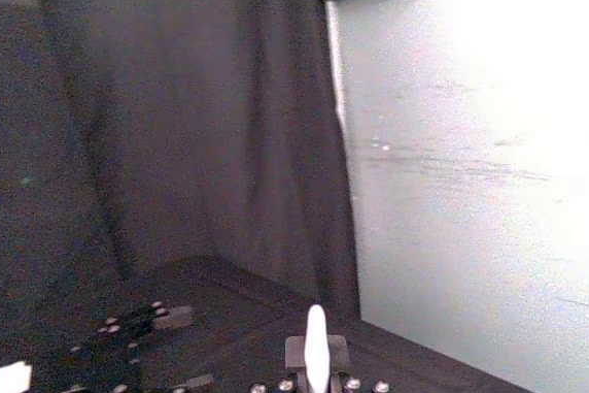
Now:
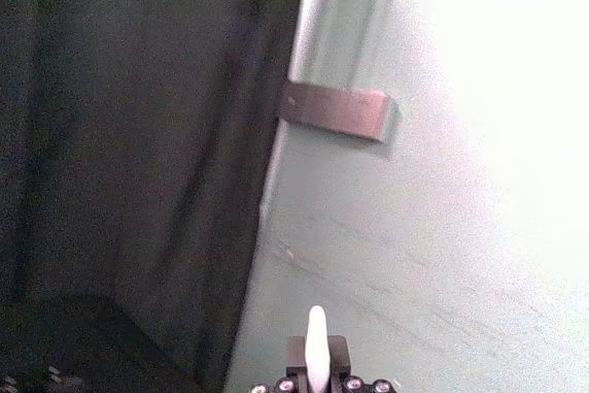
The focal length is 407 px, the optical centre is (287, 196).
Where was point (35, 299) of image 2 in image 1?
[141, 271]
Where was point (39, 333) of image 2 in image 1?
[152, 297]
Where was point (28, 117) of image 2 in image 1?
[62, 82]
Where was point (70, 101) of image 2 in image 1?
[97, 53]
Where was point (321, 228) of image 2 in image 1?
[413, 102]
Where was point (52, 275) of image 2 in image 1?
[148, 244]
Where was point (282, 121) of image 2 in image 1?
[328, 2]
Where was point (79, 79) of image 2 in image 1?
[97, 25]
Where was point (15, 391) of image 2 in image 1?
[117, 331]
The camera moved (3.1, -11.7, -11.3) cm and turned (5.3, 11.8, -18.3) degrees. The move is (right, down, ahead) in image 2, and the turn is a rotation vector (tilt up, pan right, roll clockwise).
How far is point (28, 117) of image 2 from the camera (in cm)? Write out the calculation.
Match in image 1: (62, 82)
Lens distortion: small
With the camera's turn undone = (62, 82) rotated by (-5.3, -11.8, 18.3) degrees = (-2, 23)
Parallax in y = 23 - 117 = -94 px
Pixels from centre = 23 - 196 = -173 px
Depth = (focal length * move down - pixels from centre * move ahead) / parallax = (407 * (-11.7) - (-173) * (-11.3)) / (-94) = (-4761.9 - 1954.9) / (-94) = -6716.8 / (-94) = 71.5 cm
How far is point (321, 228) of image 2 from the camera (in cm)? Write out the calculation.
Match in image 1: (413, 102)
Lens distortion: small
With the camera's turn undone = (413, 102) rotated by (-5.3, -11.8, 18.3) degrees = (341, 172)
Parallax in y = 172 - 228 = -56 px
Pixels from centre = 172 - 196 = -24 px
Depth = (focal length * move down - pixels from centre * move ahead) / parallax = (407 * (-11.7) - (-24) * (-11.3)) / (-56) = (-4761.9 - 271.2) / (-56) = -5033.1 / (-56) = 89.9 cm
